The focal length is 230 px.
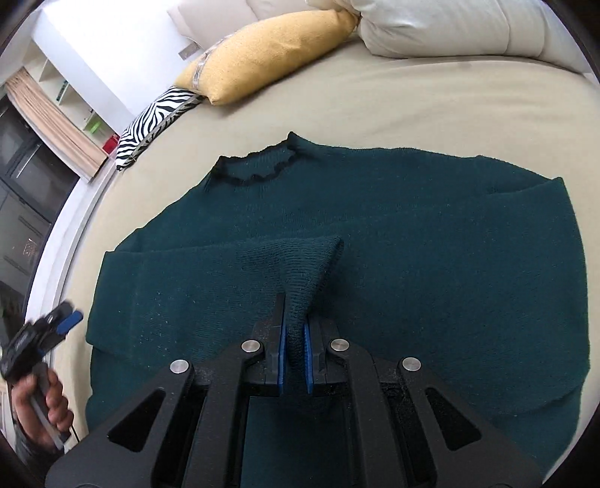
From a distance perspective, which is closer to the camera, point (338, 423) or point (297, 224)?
point (338, 423)

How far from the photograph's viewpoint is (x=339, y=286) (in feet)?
0.41

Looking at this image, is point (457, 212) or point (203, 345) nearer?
point (457, 212)

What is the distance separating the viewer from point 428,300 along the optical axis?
10.0 cm

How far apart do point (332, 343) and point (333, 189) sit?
0.360 ft

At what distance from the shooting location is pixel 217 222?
0.630 feet

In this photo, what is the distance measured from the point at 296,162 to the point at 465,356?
18.2 centimetres

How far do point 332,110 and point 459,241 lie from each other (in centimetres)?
17.9

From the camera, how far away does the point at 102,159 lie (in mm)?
1288

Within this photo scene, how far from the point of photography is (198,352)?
139mm

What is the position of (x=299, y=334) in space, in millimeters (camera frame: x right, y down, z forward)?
(3, 41, 99)

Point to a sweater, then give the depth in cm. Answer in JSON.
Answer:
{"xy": [412, 233], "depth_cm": 11.9}

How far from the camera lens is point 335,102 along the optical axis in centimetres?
21.6

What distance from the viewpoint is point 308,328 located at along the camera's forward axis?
0.310 ft

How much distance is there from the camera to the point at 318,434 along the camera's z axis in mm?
94

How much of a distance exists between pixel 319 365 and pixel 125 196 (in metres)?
0.49

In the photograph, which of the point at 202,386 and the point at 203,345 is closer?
the point at 202,386

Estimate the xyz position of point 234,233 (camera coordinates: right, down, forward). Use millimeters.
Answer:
(-45, -8, 177)
